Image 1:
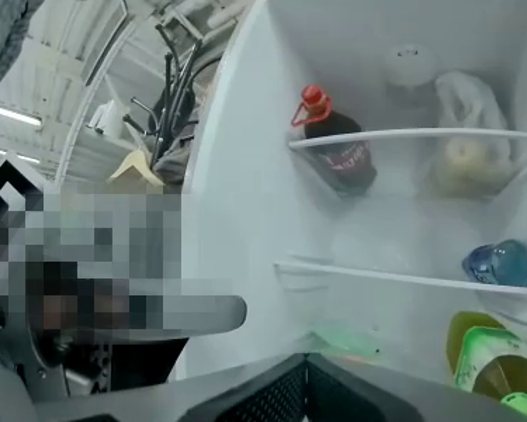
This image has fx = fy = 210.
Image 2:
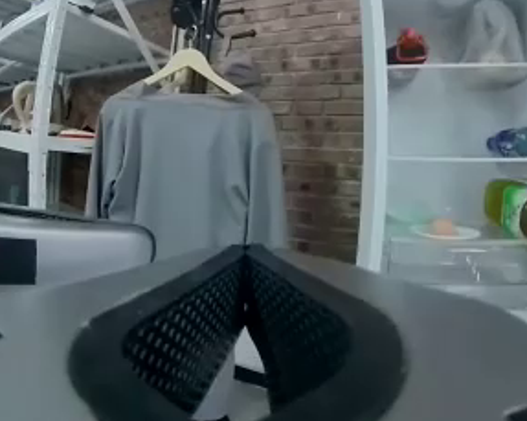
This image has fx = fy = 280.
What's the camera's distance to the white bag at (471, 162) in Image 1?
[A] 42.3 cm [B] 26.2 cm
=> B
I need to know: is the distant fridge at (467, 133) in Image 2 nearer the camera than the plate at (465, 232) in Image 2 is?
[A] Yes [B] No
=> B
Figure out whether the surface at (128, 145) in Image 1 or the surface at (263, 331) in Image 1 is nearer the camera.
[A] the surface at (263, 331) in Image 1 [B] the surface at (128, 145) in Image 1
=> A
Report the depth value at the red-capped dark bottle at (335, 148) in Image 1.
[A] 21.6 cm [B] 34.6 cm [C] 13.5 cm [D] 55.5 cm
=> B
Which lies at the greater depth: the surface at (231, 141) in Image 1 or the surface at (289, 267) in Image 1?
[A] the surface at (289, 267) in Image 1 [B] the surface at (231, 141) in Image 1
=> A
